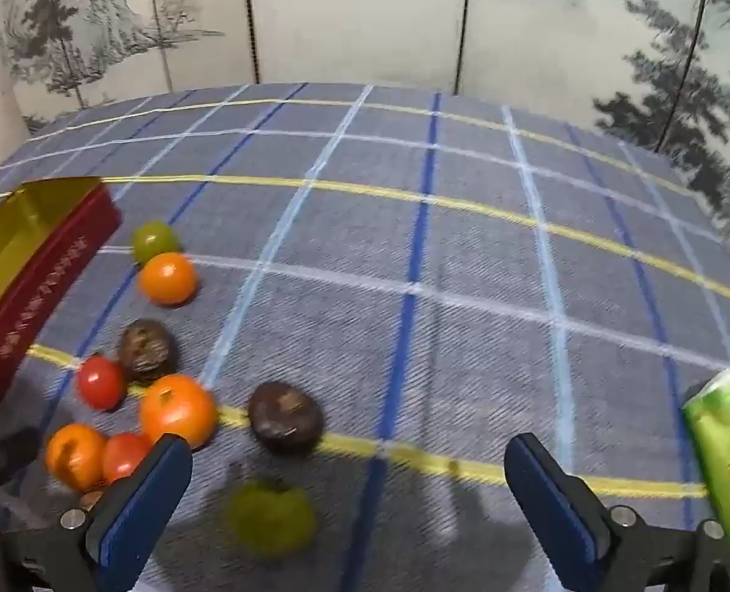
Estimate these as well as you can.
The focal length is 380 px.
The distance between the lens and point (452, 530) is 152 millimetres.
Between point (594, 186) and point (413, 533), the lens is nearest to point (413, 533).
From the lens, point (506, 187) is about 355 millimetres away.
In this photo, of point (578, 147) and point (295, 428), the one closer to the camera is point (295, 428).
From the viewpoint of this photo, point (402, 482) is 168 millimetres away.
